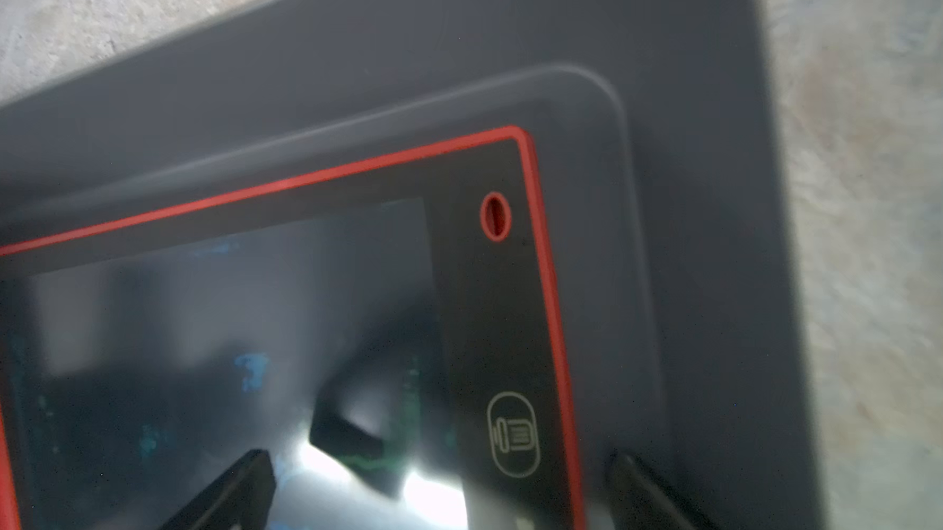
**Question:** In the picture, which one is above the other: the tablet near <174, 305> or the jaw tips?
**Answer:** The tablet near <174, 305>.

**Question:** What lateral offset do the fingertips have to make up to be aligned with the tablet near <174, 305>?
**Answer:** 0.098 meters left.

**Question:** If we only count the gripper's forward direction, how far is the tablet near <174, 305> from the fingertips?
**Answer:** 0.046 meters forward.

